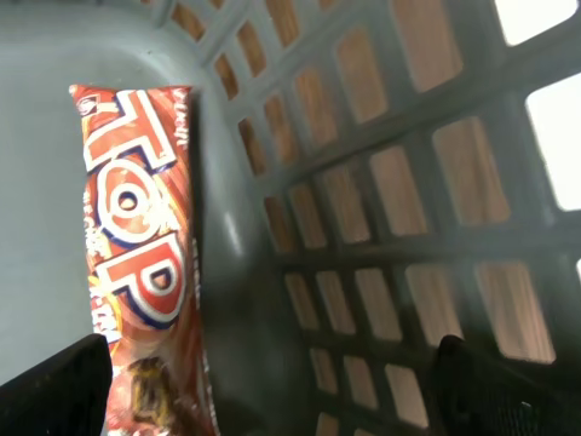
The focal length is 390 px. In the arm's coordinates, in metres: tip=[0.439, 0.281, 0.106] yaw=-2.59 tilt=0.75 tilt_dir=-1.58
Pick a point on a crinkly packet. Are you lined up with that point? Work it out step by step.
Crinkly packet: pixel (136, 120)
Going straight down, the gripper lands at: (189, 326)
Error right in the picture ~ -0.026 m
Error up in the picture ~ 0.080 m
Picture right, in the arm's axes = (cos(yaw), sin(yaw)) = (cos(-2.59), sin(-2.59)) = (-0.852, -0.524)
Picture up, in the arm's axes = (-sin(yaw), cos(yaw)) = (0.524, -0.852)
Move = error right * picture right + error up * picture up = -0.026 * (-0.852, -0.524) + 0.080 * (0.524, -0.852) = (0.064, -0.055) m
New position = tip + move = (0.439, 0.281) + (0.064, -0.055) = (0.503, 0.226) m
Length of the move = sqrt(0.064**2 + (-0.055)**2) = 0.084 m
Lined up (within 0.02 m)? 0.084 >= 0.02, so no
